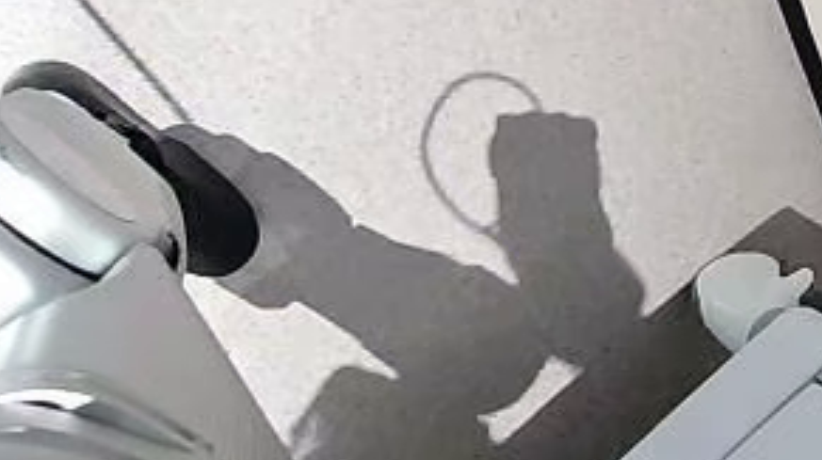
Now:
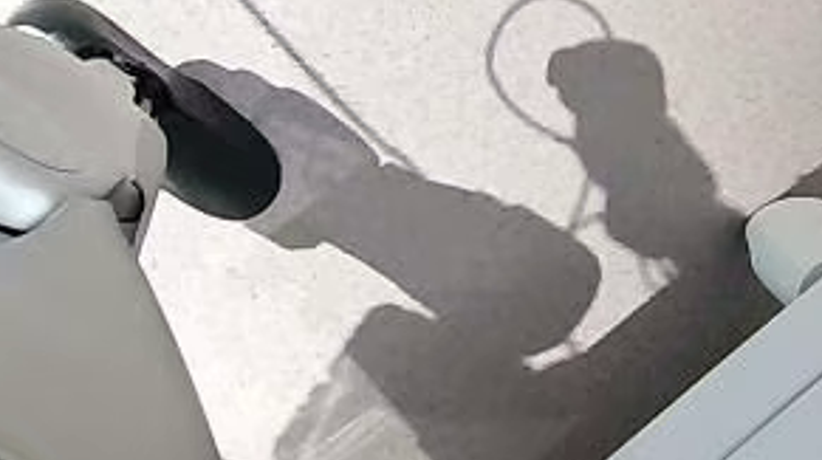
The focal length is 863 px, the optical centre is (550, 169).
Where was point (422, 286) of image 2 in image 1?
[385, 345]
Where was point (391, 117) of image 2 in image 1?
[364, 178]
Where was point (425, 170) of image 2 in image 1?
[392, 231]
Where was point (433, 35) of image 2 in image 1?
[404, 101]
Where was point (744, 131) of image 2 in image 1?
[692, 191]
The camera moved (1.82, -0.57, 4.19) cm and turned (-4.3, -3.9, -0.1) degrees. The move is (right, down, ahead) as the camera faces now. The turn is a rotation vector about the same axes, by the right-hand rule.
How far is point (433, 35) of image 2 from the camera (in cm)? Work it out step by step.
In image 1: (404, 101)
Lens distortion: small
With the camera's turn undone = (404, 101) rotated by (4.3, 3.9, 0.1) degrees = (463, 36)
Disparity in x = 463 − 433 = 30 px
Pixels from centre = 463 − 550 = -87 px
Depth = (focal length × move right − pixels from centre × move ahead) ÷ disparity = (863 × 1.82 − (-87) × 4.19) ÷ 30 = (1570.66 − (-364.53)) ÷ 30 = 1935.19 ÷ 30 = 64.5 cm
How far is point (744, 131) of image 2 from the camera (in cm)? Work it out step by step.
In image 1: (692, 191)
Lens distortion: small
With the camera's turn undone = (692, 191) rotated by (4.3, 3.9, 0.1) degrees = (753, 126)
Disparity in x = 753 − 744 = 9 px, too small to triangulate
Depth by eye ≈ 76.5 cm
